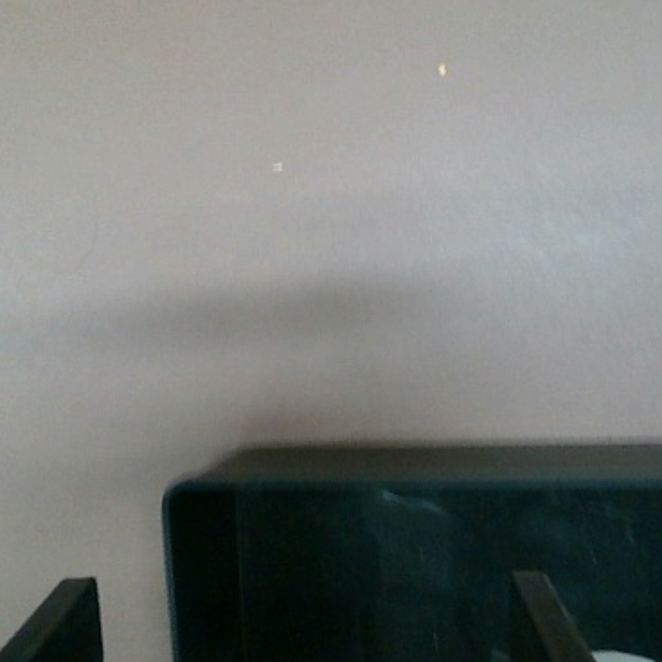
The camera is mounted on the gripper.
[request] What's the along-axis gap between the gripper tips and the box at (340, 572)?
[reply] 0.260 metres.
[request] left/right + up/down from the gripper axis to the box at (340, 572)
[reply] Right 0.006 metres, then down 0.122 metres.
